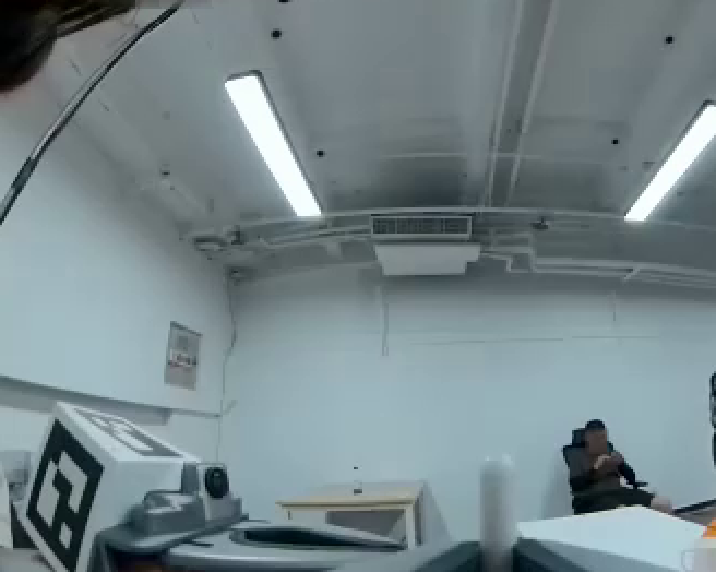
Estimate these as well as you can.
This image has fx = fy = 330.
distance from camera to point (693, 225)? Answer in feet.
Roughly 6.9 ft from the viewpoint.
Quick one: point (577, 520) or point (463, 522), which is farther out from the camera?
The more distant is point (463, 522).
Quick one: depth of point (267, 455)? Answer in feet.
Maybe 10.4 ft.
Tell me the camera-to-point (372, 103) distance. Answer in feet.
Roughly 8.2 ft.
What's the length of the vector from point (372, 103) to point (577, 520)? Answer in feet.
9.5 ft or so.
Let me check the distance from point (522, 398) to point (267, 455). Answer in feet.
About 8.7 ft, straight-line.
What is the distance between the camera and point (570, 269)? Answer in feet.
It's 9.1 ft away.
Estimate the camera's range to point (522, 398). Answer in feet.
The camera is 9.1 ft from point (522, 398).
